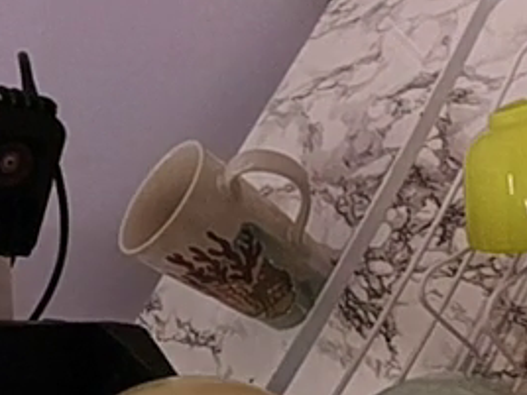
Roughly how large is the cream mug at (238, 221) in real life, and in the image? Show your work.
Real size ≈ 15.3 cm
Edge pixels: (148, 176), (331, 268)
Size in the image = √((331 - 148)² + (268 - 176)²) = 205 px
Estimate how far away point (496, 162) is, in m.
0.26
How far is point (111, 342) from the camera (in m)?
0.23
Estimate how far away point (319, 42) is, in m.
0.73
